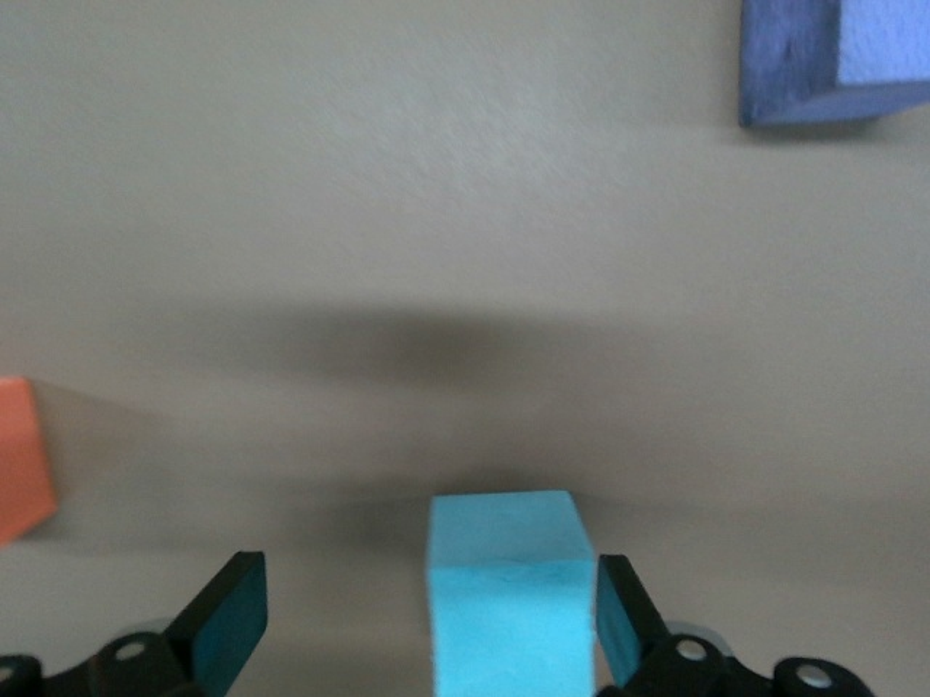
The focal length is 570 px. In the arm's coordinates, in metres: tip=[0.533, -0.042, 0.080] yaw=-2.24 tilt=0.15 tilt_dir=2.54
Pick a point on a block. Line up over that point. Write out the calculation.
Block: pixel (509, 555)
Where the gripper would land: (444, 447)
Gap right in the picture ≈ 0.025 m
Gap up in the picture ≈ -0.024 m
Picture right, in the arm's axes = (cos(yaw), sin(yaw)) = (cos(-2.24), sin(-2.24)) = (-0.620, -0.784)
Picture up, in the arm's axes = (-sin(yaw), cos(yaw)) = (0.784, -0.620)
Move = gap right × picture right + gap up × picture up = 0.025 × (-0.620, -0.784) + (-0.024) × (0.784, -0.620) = (-0.034, -0.005) m
New position = tip + move = (0.533, -0.042) + (-0.034, -0.005) = (0.499, -0.047) m
Distance to move = √((-0.034)² + (-0.005)²) = 0.034 m
Lined up to begin with (within 0.02 m)? 0.034 ≥ 0.02, so no
